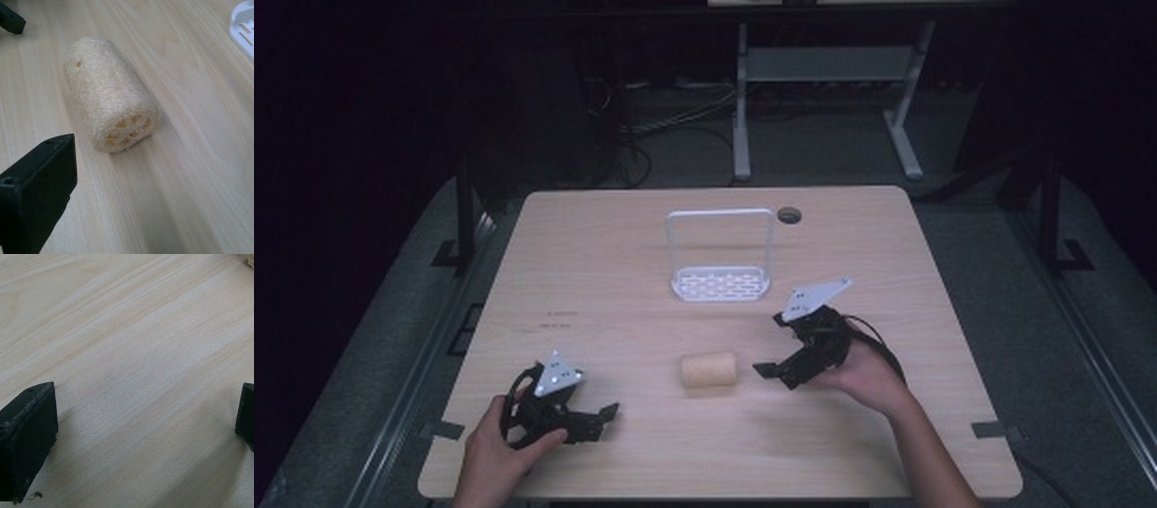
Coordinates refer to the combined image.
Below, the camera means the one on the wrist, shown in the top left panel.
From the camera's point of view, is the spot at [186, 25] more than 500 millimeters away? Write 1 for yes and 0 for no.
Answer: 0
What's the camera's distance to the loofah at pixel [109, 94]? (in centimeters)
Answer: 14.2 centimeters
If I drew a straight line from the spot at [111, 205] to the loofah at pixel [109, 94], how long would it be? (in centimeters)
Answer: 7.4 centimeters
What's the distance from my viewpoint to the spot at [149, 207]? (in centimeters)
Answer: 15.2 centimeters
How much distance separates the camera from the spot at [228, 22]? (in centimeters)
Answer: 23.3 centimeters
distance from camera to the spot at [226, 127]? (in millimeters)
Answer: 173 millimeters
